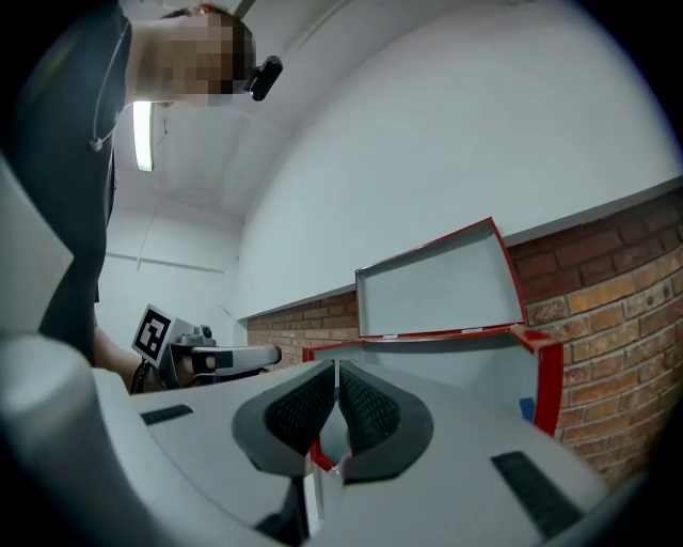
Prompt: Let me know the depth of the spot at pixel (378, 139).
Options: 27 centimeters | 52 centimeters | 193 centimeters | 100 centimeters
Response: 52 centimeters

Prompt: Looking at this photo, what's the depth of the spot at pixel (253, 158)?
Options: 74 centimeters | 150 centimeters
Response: 150 centimeters

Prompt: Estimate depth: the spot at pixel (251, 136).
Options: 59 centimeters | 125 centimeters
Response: 125 centimeters

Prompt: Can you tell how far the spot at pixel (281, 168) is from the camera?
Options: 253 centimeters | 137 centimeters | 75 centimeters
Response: 137 centimeters

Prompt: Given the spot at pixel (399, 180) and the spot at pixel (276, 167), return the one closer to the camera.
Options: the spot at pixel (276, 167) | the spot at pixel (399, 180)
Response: the spot at pixel (399, 180)

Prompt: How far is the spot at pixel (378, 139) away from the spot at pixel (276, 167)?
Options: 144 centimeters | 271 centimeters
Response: 144 centimeters

